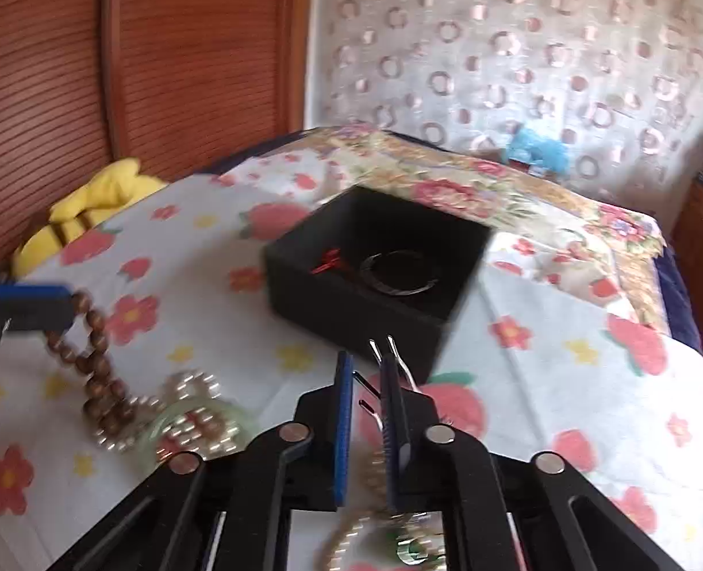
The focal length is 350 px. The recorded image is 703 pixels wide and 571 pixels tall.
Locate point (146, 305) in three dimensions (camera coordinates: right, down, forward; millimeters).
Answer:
(-168, 18, 257)

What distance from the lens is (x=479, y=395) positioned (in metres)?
0.211

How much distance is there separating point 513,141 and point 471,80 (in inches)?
16.70

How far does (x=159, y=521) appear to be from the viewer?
49mm

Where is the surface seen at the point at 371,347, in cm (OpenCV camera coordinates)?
(1.2, 3.8, 21.8)

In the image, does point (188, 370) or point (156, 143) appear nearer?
point (188, 370)

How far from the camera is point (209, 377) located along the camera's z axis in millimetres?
212

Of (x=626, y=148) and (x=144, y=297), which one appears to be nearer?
(x=144, y=297)

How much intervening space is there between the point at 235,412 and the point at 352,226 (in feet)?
0.620

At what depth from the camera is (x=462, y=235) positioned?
274 millimetres

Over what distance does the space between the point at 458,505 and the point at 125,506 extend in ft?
0.219

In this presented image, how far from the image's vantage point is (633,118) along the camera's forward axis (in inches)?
50.29

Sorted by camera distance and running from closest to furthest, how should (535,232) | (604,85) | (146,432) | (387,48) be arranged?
(146,432) → (535,232) → (604,85) → (387,48)

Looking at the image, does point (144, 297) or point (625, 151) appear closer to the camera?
point (144, 297)

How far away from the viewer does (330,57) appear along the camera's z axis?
192.8 cm

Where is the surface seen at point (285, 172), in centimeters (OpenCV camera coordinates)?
(-19.5, -32.8, 98.6)

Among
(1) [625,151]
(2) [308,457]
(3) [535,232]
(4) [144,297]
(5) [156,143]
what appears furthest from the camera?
(1) [625,151]

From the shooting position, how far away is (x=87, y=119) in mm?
626

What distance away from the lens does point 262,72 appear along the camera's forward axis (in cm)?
108.3

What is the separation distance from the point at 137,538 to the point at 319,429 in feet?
0.172

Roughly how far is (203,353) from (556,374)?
252mm

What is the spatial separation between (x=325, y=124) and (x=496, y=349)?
2309 millimetres

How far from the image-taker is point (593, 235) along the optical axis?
95.3cm
